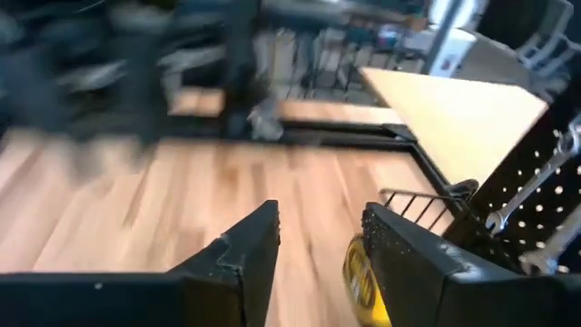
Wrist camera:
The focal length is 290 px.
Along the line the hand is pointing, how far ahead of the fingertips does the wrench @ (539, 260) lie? ~5.5 inches
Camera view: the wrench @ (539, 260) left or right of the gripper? Right
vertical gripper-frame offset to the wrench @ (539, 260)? 5.2 inches down
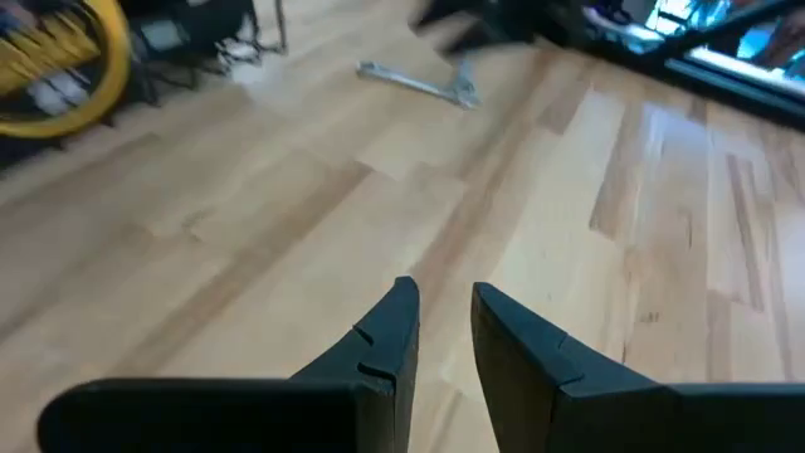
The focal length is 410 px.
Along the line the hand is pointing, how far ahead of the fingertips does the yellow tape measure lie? ~3.2 inches
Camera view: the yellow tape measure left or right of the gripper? Left
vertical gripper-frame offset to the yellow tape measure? 2.8 inches up
